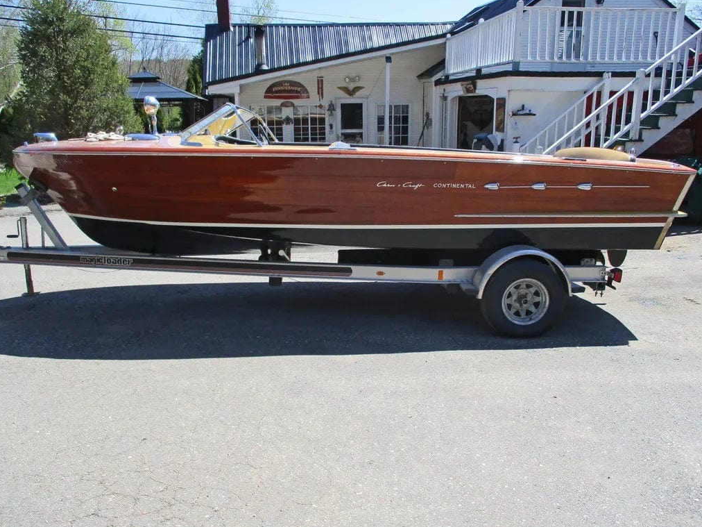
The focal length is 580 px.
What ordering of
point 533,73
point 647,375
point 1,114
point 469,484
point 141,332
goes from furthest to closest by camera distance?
point 1,114 → point 533,73 → point 141,332 → point 647,375 → point 469,484

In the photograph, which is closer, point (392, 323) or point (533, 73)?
point (392, 323)

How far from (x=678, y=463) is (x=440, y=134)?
12.8 metres

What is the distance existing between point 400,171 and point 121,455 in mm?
2955

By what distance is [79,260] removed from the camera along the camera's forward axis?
17.0 feet

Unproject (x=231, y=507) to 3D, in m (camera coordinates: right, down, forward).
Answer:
(-0.59, 1.20, 2.84)

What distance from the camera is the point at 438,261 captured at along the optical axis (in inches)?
213

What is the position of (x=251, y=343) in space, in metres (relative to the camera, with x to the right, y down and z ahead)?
(-0.85, 0.68, 4.94)

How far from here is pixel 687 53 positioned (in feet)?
33.2

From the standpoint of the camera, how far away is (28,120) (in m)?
12.6

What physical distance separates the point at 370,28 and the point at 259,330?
16.1 meters

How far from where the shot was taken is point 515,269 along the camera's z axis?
16.3ft

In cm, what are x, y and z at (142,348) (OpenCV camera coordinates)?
(-174, 71, 483)

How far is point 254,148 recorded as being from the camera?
4.78 meters

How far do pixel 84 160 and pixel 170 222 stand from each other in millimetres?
852

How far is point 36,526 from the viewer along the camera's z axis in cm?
268

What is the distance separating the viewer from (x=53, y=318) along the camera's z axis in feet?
18.0

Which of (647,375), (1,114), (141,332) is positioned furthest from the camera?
(1,114)

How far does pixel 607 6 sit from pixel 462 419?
14.1 m

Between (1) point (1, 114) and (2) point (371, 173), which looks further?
(1) point (1, 114)

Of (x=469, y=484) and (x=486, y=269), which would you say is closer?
(x=469, y=484)

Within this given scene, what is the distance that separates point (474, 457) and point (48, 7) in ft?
44.0

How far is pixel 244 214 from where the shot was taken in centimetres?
500
